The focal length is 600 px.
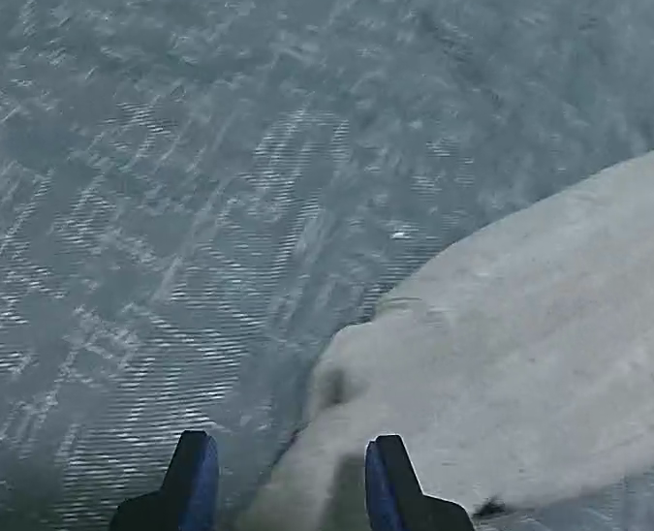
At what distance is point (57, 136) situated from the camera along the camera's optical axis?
179mm

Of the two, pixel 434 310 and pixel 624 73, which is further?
pixel 624 73

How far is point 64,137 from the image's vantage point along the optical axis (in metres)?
0.179

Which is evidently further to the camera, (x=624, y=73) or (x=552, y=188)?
(x=624, y=73)

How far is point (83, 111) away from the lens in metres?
0.186

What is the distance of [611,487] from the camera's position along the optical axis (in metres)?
0.186

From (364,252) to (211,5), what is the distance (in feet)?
0.401

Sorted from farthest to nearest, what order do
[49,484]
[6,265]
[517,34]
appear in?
1. [517,34]
2. [6,265]
3. [49,484]

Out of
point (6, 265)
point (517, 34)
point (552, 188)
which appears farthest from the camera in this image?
point (517, 34)

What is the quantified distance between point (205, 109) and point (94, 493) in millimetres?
131

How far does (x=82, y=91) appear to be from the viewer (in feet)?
0.619

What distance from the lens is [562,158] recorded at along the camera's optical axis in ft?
0.814

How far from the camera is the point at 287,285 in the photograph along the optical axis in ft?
0.590

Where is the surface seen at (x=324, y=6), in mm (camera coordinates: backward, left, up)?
(-245, 0, 114)

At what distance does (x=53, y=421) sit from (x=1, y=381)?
1.9cm

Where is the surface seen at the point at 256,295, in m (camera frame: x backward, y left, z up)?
(-0.176, 0.021, -0.009)

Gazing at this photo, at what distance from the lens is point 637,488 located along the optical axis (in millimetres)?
189

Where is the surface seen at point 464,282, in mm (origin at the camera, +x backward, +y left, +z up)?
(-180, -42, -5)

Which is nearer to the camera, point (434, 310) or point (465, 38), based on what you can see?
point (434, 310)

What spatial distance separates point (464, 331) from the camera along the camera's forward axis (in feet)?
0.566

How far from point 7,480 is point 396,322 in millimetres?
116

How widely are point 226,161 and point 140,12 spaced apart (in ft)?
0.258

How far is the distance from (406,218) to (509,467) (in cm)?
9.0
